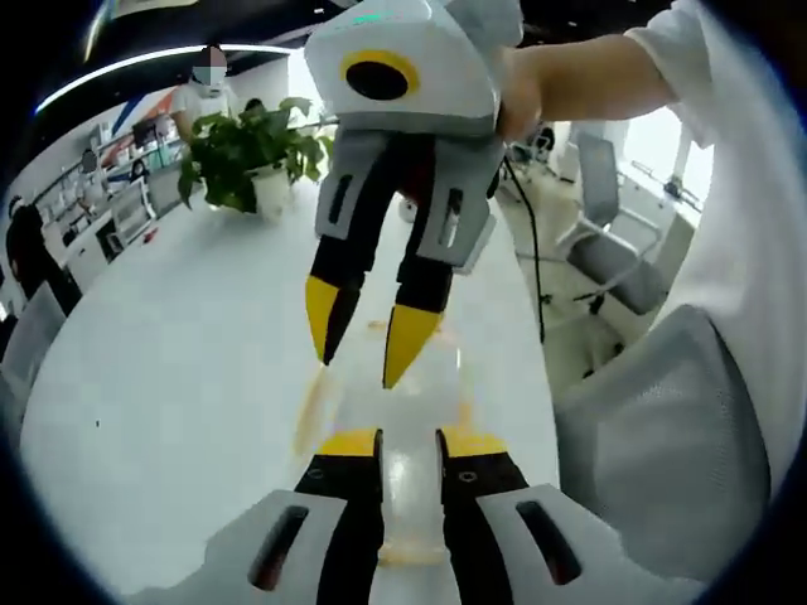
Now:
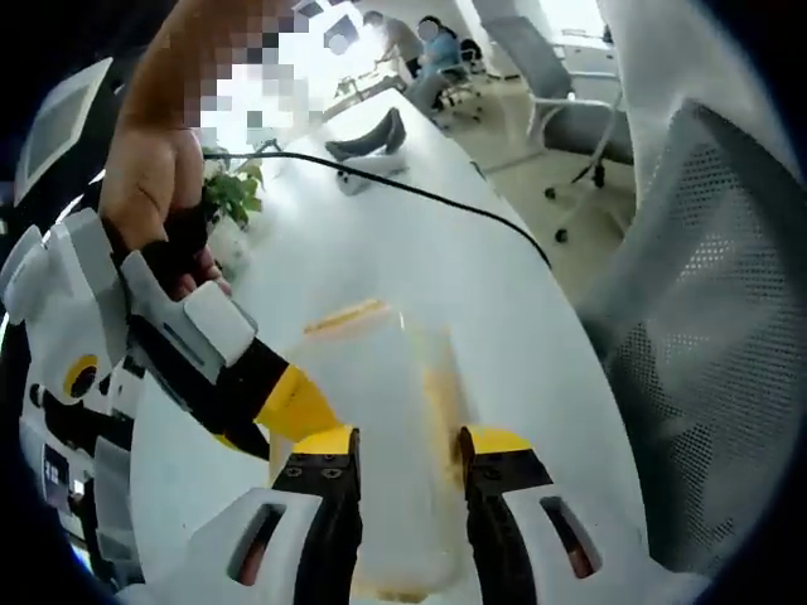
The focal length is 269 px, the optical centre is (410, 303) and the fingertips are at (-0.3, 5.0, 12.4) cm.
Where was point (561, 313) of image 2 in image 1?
[542, 395]
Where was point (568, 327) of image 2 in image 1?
[542, 405]
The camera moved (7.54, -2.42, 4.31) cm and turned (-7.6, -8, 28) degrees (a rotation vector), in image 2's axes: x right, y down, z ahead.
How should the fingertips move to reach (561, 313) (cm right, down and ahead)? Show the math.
In image 1: (542, 395)
Lens distortion: too large to triangulate
Depth by eye ≈ 18.8 cm
Right of the camera ≈ 11.9 cm
Down from the camera ≈ 0.8 cm
Offset = (right, down, depth) - fingertips = (11.9, 0.8, 18.8) - (-0.3, 5.0, 12.4) = (12.2, -4.2, 6.4) cm
Would closing now pinch that exact spot? no
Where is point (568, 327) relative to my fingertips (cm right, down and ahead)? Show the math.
In image 1: (542, 405)
Lens distortion: too large to triangulate
Depth by eye ≈ 18.0 cm
Right of the camera ≈ 12.1 cm
Down from the camera ≈ 1.8 cm
Offset = (right, down, depth) - fingertips = (12.1, 1.8, 18.0) - (-0.3, 5.0, 12.4) = (12.4, -3.2, 5.6) cm
Would closing now pinch that exact spot? no
